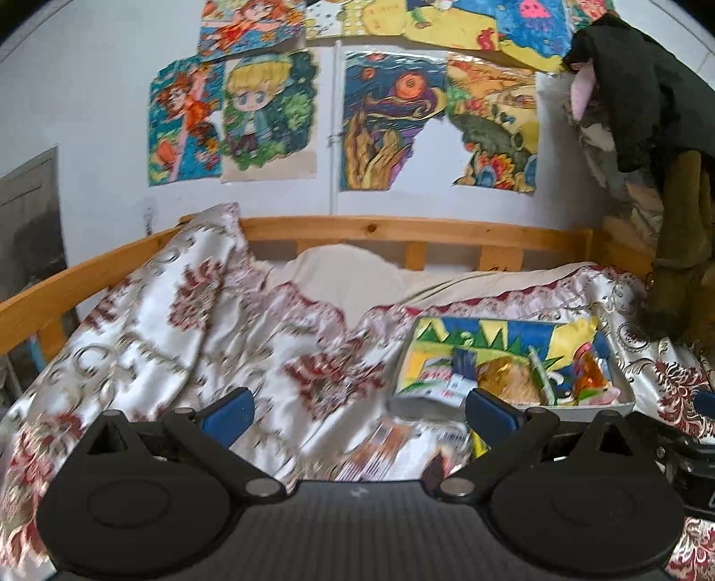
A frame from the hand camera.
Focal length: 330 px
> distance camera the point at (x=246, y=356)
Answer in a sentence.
Along the camera's viewing axis, the point at (x=246, y=356) is 470 millimetres out.
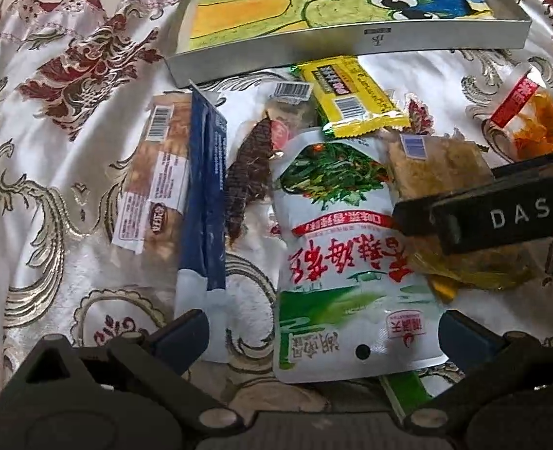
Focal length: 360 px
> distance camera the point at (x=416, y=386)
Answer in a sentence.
Along the camera's viewing axis, the point at (x=416, y=386) is 154 millimetres out.
